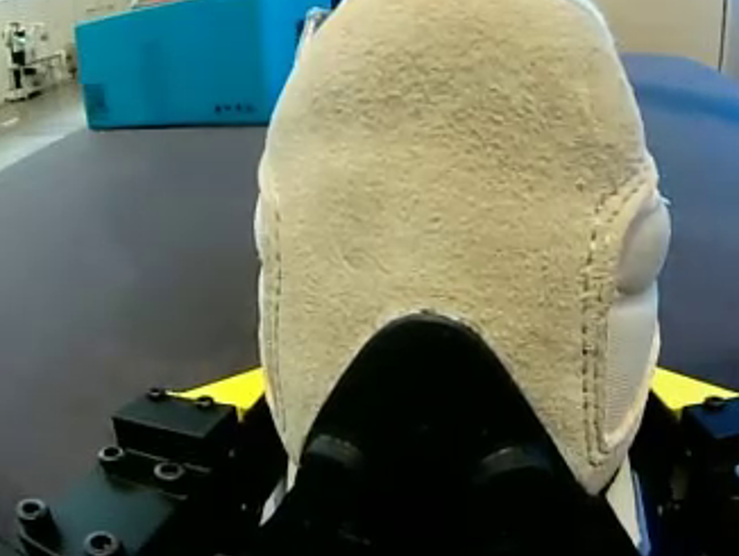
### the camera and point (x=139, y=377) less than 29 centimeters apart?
Yes

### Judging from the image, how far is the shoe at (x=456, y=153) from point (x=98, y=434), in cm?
15.9 centimeters

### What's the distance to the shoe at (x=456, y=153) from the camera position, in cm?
7.2 centimeters

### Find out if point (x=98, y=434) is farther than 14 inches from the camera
No

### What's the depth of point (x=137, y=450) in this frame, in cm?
8.6 centimeters

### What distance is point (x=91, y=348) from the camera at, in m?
0.190 meters

